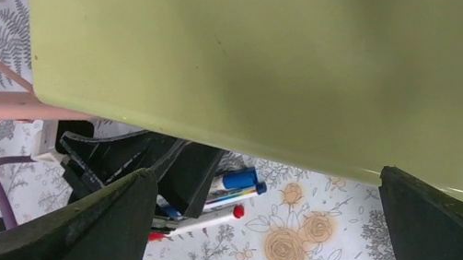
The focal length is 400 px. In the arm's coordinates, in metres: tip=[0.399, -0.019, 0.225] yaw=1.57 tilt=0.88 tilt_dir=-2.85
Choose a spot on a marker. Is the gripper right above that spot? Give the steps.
Marker: pixel (226, 215)
Going straight down, the gripper lands at: (299, 162)
Error right in the image ≈ -0.121 m
Error up in the image ≈ -0.078 m
Image right, in the arm's axes = (cos(yaw), sin(yaw)) = (cos(1.57), sin(1.57)) = (0.001, 1.000)
Image up, in the arm's axes = (-sin(yaw), cos(yaw)) = (-1.000, 0.001)
Move = error right × image right + error up × image up = -0.121 × (0.001, 1.000) + (-0.078) × (-1.000, 0.001) = (0.078, -0.121) m
New position = tip + move = (0.399, -0.019) + (0.078, -0.121) = (0.477, -0.140) m
Distance to move = √(0.078² + (-0.121)²) = 0.144 m
Lined up (within 0.02 m)? 0.144 ≥ 0.02, so no
